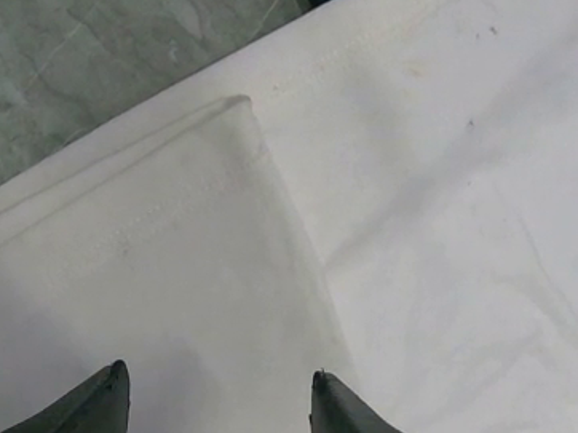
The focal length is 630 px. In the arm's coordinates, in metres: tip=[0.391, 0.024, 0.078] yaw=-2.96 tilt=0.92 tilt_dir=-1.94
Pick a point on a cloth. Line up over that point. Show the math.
Cloth: at (431, 229)
Where the gripper would land: (115, 341)
Offset right in the picture ≈ 0.143 m
Offset up in the picture ≈ 0.036 m
Picture right, in the arm's axes = (cos(yaw), sin(yaw)) = (cos(-2.96), sin(-2.96)) = (-0.984, -0.181)
Picture up, in the arm's axes = (-sin(yaw), cos(yaw)) = (0.181, -0.984)
Move = offset right × picture right + offset up × picture up = 0.143 × (-0.984, -0.181) + 0.036 × (0.181, -0.984) = (-0.134, -0.061) m
New position = tip + move = (0.391, 0.024) + (-0.134, -0.061) = (0.257, -0.037) m
Length of the move = √((-0.134)² + (-0.061)²) = 0.147 m
Lined up already (within 0.02 m)? 0.147 ≥ 0.02, so no
